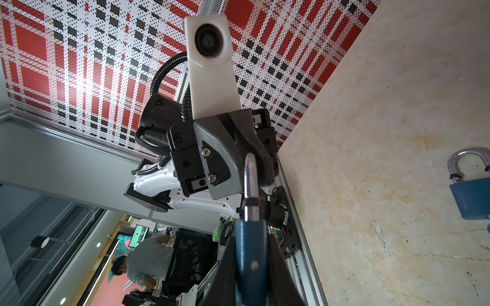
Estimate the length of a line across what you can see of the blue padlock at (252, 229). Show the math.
True size ≈ 1.3 cm
Edge pixels: (236, 229), (266, 229)
Size in the image = 266 − 236 = 30 px
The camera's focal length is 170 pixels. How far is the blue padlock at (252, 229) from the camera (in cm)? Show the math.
Distance from the camera = focal length × true size / size in the image = 170 × 1.3 / 30 = 7.4 cm
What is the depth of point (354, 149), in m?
0.383
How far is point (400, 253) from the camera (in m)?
0.250
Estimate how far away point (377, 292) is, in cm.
26.0
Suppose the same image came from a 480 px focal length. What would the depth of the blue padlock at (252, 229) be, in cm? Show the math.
Distance from the camera = focal length × true size / size in the image = 480 × 1.3 / 30 = 20.8 cm
